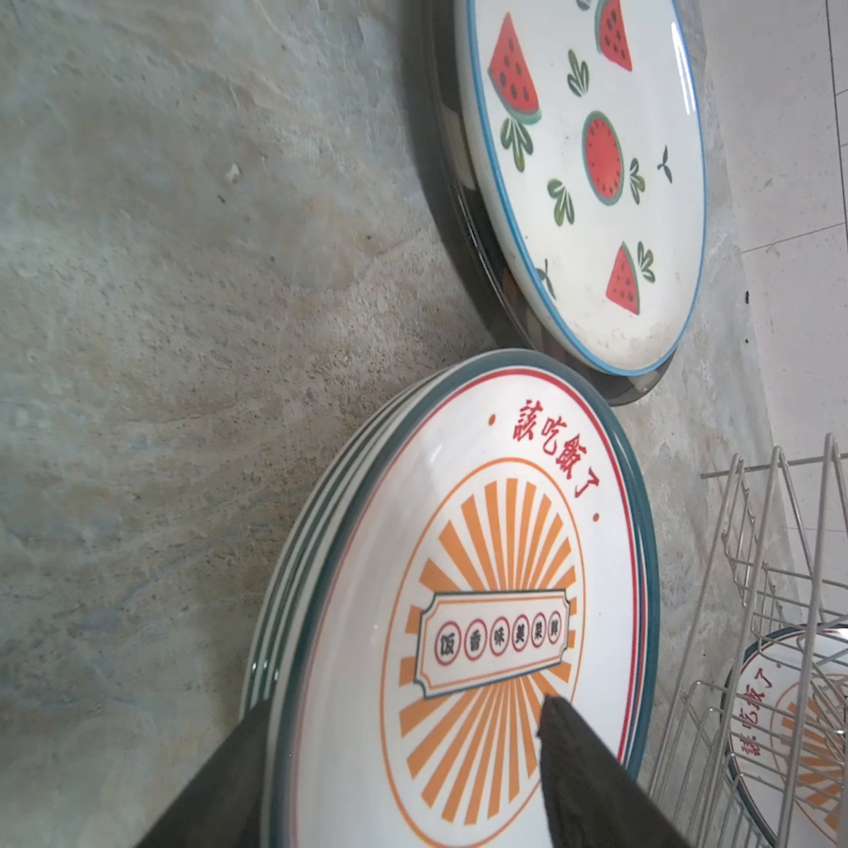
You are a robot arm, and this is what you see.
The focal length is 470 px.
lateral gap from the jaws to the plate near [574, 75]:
right by 77 millimeters
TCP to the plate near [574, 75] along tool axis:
201 millimeters
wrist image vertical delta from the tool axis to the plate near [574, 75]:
up by 135 millimeters
